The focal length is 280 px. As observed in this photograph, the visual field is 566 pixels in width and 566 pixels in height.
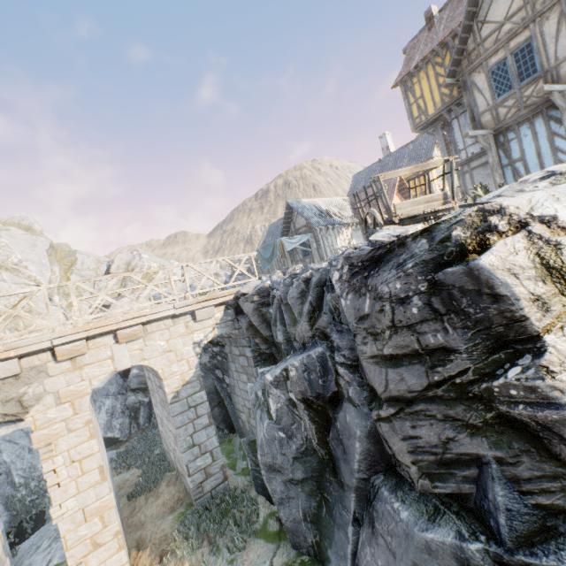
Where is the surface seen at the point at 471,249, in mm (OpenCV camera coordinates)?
(2634, -463, 3947)

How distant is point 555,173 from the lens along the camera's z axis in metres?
4.10

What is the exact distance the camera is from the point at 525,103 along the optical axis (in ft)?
36.2

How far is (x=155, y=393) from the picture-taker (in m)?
10.5

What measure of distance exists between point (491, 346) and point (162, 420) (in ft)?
35.3

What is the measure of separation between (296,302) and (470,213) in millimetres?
4081

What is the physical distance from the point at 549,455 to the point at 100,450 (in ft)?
31.6

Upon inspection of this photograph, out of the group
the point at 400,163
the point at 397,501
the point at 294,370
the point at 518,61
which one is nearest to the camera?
the point at 397,501

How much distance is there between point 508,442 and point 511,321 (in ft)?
5.85

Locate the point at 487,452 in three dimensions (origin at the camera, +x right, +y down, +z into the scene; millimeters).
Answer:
(2922, 2417, 4039)

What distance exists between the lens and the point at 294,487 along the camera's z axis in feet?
22.3

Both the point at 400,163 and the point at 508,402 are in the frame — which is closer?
the point at 508,402

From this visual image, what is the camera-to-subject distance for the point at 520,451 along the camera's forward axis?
386 centimetres

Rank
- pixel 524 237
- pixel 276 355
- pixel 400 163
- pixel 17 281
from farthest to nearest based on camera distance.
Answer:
pixel 400 163, pixel 17 281, pixel 276 355, pixel 524 237

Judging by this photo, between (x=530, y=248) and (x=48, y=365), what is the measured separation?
999 centimetres

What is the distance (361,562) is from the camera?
5.35m

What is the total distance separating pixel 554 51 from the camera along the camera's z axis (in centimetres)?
997

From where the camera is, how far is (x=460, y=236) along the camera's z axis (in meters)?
3.99

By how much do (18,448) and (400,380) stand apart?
2116cm

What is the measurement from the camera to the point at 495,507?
392cm

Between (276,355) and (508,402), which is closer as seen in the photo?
(508,402)

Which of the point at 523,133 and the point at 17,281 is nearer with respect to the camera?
the point at 523,133

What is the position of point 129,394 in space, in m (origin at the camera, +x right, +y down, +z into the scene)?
(-9.95, 7.26, 18.36)
